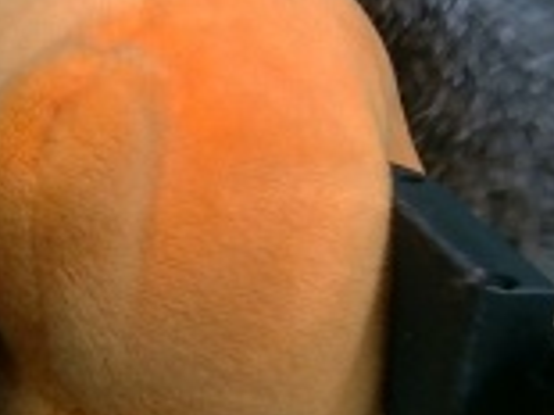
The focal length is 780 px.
[INFO] depth of pixel <437, 341>: 8 cm.
[INFO] measured depth of the toy at <173, 234>: 8 cm.
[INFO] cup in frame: N.
